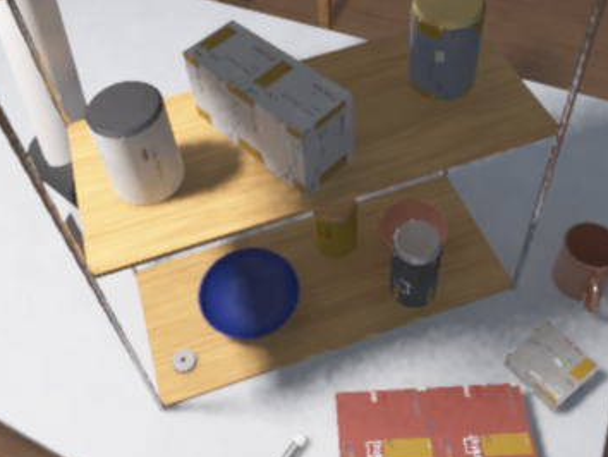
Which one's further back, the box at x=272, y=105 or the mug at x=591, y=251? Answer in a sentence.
The mug is the farther one.
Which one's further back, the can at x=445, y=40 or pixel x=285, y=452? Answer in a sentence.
Pixel x=285, y=452 is the farther one.
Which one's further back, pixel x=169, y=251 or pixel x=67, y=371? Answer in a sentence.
Pixel x=67, y=371 is the farther one.
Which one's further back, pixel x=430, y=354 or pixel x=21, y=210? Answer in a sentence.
Pixel x=21, y=210 is the farther one.
